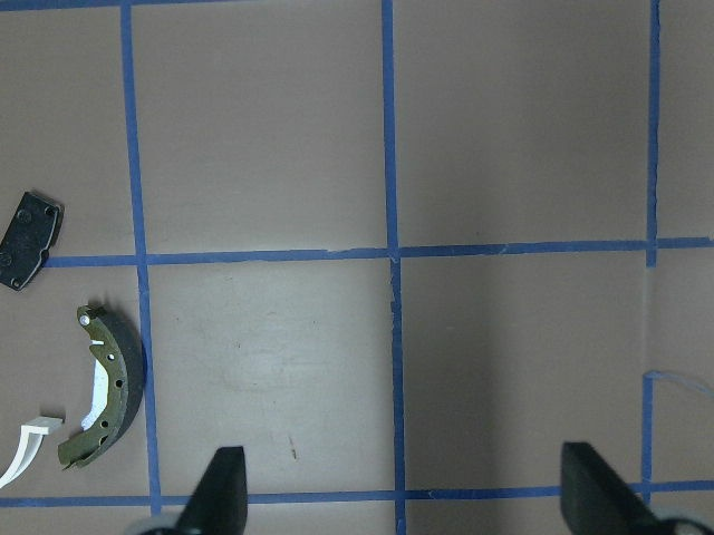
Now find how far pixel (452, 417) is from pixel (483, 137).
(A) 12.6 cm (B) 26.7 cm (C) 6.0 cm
(B) 26.7 cm
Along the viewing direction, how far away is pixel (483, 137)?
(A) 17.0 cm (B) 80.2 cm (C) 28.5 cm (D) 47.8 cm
(D) 47.8 cm
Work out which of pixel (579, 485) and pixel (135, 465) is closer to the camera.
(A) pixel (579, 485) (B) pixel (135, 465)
(A) pixel (579, 485)
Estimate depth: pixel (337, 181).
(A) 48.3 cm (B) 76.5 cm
(A) 48.3 cm
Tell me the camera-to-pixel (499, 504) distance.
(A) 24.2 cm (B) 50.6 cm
(B) 50.6 cm
